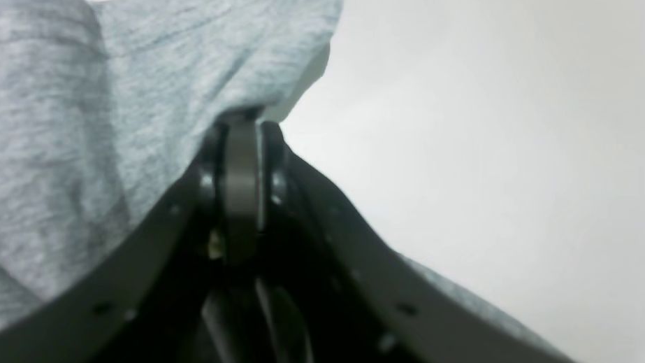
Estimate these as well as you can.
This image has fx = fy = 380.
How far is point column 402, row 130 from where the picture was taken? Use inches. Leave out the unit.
5.8

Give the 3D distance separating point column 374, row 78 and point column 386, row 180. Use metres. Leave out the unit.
0.038

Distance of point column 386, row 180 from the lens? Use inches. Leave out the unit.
5.7

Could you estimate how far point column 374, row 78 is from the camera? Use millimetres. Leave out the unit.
147

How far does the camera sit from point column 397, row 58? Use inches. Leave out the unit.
5.8

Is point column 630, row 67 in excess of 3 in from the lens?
yep

